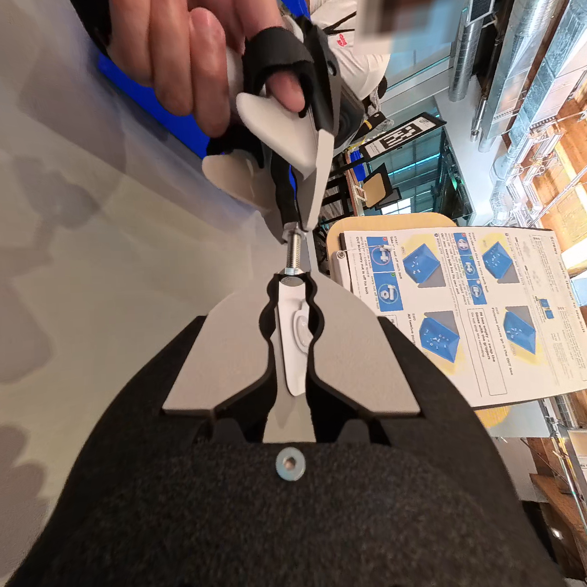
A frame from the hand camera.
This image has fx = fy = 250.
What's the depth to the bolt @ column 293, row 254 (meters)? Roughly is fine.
Depth: 0.14 meters.
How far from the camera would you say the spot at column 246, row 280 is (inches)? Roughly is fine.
Maybe 15 inches.
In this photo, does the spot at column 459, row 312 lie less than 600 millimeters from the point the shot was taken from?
Yes.
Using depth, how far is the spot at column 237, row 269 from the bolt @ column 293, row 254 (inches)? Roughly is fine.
~9 inches
